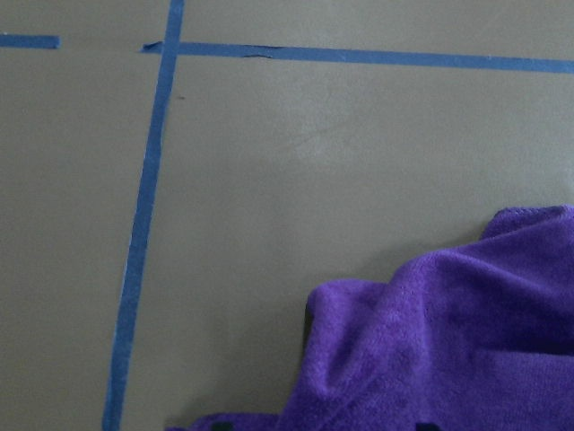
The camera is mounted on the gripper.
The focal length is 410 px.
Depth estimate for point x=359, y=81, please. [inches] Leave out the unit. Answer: 10.4
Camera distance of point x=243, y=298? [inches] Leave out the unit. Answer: 8.6
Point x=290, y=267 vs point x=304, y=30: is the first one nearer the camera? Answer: Yes
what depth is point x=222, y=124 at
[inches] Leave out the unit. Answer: 9.9
